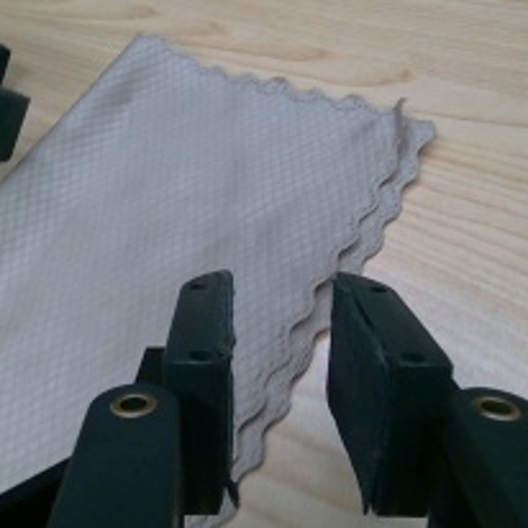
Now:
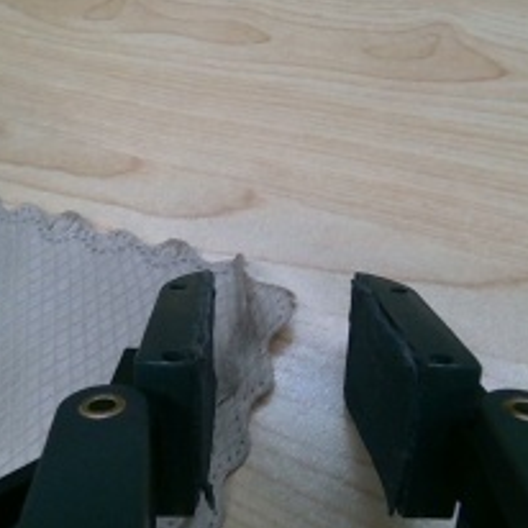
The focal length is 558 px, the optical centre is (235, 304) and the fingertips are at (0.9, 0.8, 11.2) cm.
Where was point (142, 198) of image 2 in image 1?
[327, 73]
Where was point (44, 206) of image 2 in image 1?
[260, 74]
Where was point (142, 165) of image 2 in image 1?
[327, 54]
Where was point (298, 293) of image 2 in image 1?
[437, 130]
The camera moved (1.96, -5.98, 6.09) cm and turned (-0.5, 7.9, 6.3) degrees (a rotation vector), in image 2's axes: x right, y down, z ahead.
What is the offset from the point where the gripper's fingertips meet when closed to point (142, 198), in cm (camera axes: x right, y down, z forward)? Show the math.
In image 1: (327, 73)
Lens distortion: small
Without the rotation = (327, 73) rotated by (0.5, -7.9, -6.3) degrees = (224, 65)
Parallax in y = 65 − 198 = -133 px
Pixels from centre = 65 − 304 = -239 px
Depth = (focal length × move down − pixels from centre × move ahead) / parallax = (558 × (-5.98) − (-239) × 6.09) / (-133) = (-3336.84 − (-1455.51)) / (-133) = -1881.33 / (-133) = 14.1 cm
Right of the camera = (x − centre x) × depth / focal length = (142 − 235) × 14.1 / 558 = -2.4 cm
Down from the camera = (y − centre y) × depth / focal length = (198 − 304) × 14.1 / 558 = -2.7 cm
From the fingertips = (right, down, depth) − fingertips = (-2.4, -2.7, 14.1) − (0.9, 0.8, 11.2) = (-3.3, -3.5, 2.9) cm
Would the fingertips close on that exact spot? no
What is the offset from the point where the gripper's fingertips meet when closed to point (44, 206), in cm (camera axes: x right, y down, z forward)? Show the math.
In image 1: (260, 74)
Lens distortion: small
Without the rotation = (260, 74) rotated by (0.5, -7.9, -6.3) degrees = (157, 70)
Parallax in y = 70 − 206 = -136 px
Pixels from centre = 70 − 304 = -234 px
Depth = (focal length × move down − pixels from centre × move ahead) / parallax = (558 × (-5.98) − (-234) × 6.09) / (-136) = (-3336.84 − (-1425.06)) / (-136) = -1911.78 / (-136) = 14.1 cm
Right of the camera = (x − centre x) × depth / focal length = (44 − 235) × 14.1 / 558 = -4.8 cm
Down from the camera = (y − centre y) × depth / focal length = (206 − 304) × 14.1 / 558 = -2.5 cm
From the fingertips = (right, down, depth) − fingertips = (-4.8, -2.5, 14.1) − (0.9, 0.8, 11.2) = (-5.7, -3.3, 2.9) cm
Would the fingertips close on that exact spot? no
